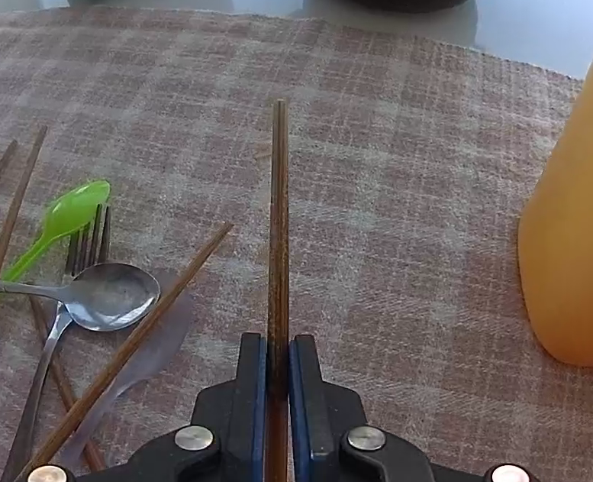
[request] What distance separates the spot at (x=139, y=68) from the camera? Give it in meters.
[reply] 0.29 m.
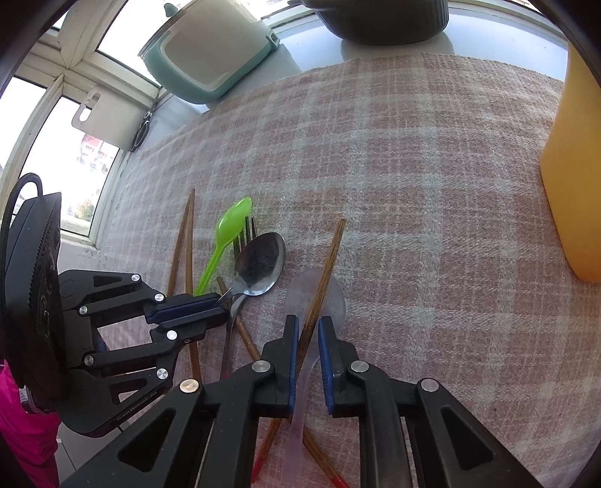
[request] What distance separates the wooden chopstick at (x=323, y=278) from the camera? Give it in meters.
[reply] 0.13 m.
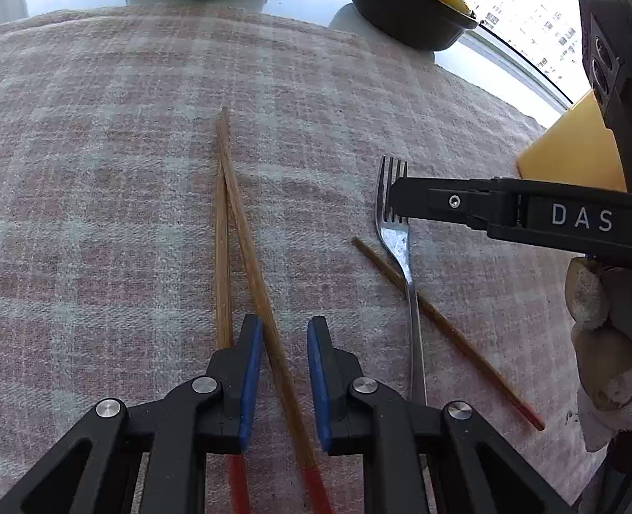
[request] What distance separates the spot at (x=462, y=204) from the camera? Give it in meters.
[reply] 0.11 m.
